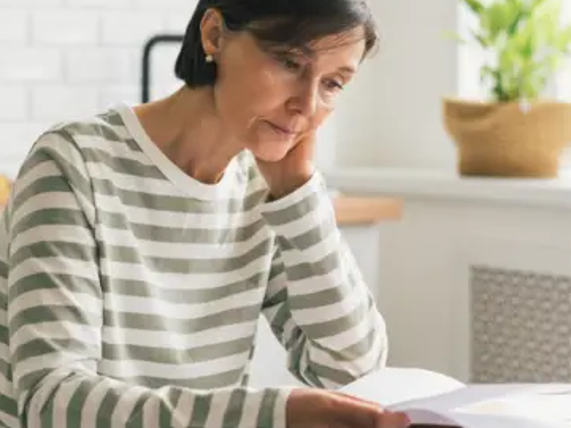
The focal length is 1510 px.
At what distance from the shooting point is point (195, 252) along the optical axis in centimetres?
173

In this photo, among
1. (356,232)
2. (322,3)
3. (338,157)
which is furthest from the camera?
(338,157)

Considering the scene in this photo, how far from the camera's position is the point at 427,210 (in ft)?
11.1

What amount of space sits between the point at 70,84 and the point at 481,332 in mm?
1047

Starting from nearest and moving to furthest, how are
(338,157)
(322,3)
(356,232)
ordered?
(322,3)
(356,232)
(338,157)

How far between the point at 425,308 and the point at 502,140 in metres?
0.45

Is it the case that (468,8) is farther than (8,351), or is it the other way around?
(468,8)

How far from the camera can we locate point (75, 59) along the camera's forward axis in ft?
10.9

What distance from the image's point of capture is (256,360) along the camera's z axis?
2899 mm

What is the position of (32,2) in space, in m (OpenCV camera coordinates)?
(-0.54, -0.45, 3.26)

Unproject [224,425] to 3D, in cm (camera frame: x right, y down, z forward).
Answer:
(-5, 19, 136)

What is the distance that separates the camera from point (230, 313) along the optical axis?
177 cm

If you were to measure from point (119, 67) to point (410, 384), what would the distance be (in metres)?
1.92

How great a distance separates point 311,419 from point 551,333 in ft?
6.04

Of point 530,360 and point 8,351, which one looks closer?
point 8,351

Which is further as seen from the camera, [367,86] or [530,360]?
[367,86]

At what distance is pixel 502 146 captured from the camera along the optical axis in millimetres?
3208

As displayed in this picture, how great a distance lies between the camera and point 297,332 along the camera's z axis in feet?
6.23

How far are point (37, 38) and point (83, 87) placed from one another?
15 cm

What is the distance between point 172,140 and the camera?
173cm

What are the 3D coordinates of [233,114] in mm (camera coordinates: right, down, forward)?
(-57, -110, 1677)

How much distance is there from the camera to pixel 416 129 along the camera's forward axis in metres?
3.66

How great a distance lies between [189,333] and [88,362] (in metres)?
0.24
